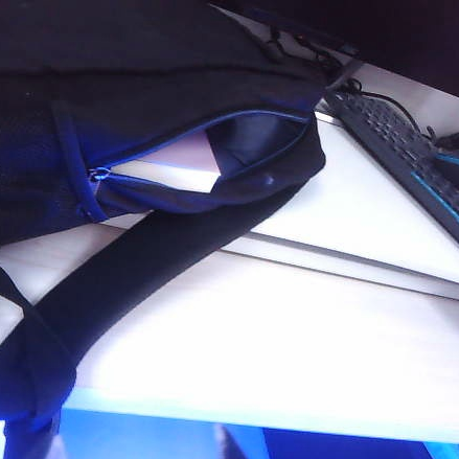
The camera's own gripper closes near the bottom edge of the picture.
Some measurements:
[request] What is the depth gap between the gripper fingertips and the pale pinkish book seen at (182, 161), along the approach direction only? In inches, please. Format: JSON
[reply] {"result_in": 10.9}
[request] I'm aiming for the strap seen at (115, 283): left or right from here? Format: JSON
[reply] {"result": "left"}
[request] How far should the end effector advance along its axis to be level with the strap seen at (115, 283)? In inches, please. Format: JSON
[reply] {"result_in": 8.8}
